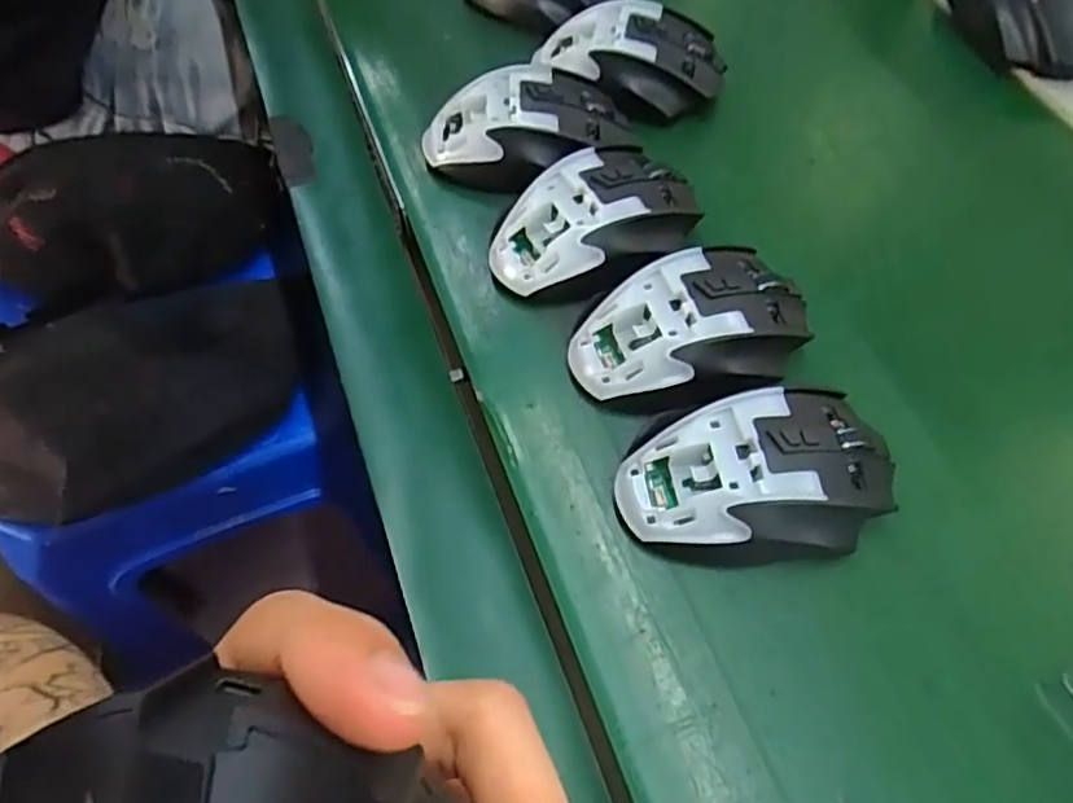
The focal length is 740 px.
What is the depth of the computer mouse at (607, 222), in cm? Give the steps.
Edge pixels: (489, 269), (684, 177)
Actual size ~ 11.3 cm
Size in pixels = sqrt((684 - 489)**2 + (269 - 177)**2) = 216 px
Depth = focal length * actual size / size in pixels = 740 * 11.3 / 216 = 38.7 cm
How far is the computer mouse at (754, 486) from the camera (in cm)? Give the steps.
Edge pixels: (612, 490), (892, 459)
Actual size ~ 11.9 cm
Size in pixels = sqrt((892 - 612)**2 + (490 - 459)**2) = 282 px
Depth = focal length * actual size / size in pixels = 740 * 11.9 / 282 = 31.2 cm
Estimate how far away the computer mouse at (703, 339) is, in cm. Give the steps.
Edge pixels: (567, 368), (804, 300)
Actual size ~ 11.7 cm
Size in pixels = sqrt((804 - 567)**2 + (368 - 300)**2) = 247 px
Depth = focal length * actual size / size in pixels = 740 * 11.7 / 247 = 35.1 cm
